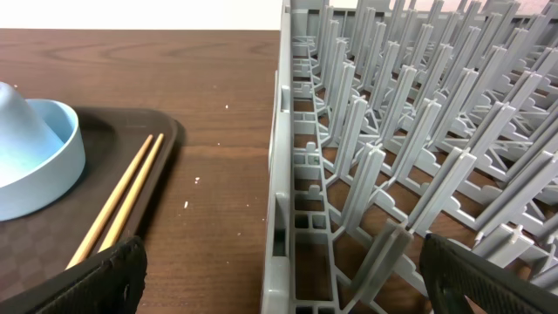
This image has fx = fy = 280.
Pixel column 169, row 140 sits 297 mm from the camera.
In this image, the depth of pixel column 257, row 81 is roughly 403 mm.
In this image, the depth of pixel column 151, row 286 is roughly 196 mm.
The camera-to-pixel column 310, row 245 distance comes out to 210 mm.
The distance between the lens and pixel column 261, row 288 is 198 mm.
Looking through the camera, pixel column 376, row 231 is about 224 mm away.
